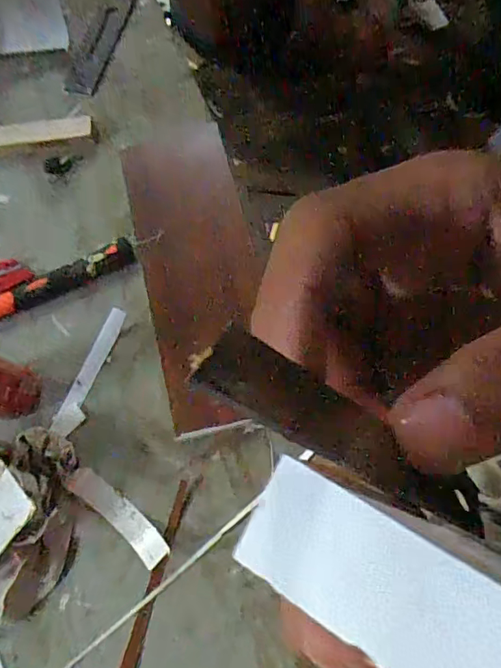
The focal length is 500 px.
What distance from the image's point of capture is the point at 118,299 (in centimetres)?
54.0

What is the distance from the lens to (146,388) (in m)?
0.523

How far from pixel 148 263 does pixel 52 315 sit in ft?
0.385

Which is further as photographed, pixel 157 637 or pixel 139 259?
pixel 139 259

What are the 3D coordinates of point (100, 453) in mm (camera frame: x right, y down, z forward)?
(-148, 118, 496)

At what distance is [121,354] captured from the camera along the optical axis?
21.03 inches

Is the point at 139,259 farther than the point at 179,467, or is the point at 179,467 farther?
the point at 139,259

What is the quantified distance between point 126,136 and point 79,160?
6.2 cm

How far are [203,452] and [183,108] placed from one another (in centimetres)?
40.0

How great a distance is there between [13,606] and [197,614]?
170mm

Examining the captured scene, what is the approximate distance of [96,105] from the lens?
2.027ft

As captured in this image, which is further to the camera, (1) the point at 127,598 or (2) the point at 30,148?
(2) the point at 30,148

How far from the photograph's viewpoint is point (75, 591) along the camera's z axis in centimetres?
46.7

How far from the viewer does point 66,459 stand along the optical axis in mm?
486

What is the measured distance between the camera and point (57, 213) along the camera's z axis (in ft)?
1.958

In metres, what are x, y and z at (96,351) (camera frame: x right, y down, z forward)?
(-0.163, 0.019, 0.533)

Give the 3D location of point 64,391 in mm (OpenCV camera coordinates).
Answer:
(-193, 59, 521)

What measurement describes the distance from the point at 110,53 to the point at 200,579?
629 mm

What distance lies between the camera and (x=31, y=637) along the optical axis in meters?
0.462

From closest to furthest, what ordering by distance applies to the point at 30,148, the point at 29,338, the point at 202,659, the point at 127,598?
the point at 202,659 < the point at 127,598 < the point at 29,338 < the point at 30,148

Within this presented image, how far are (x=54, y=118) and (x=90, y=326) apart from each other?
26.3cm

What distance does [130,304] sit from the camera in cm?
53.9

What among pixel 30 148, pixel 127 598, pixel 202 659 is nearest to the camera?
pixel 202 659
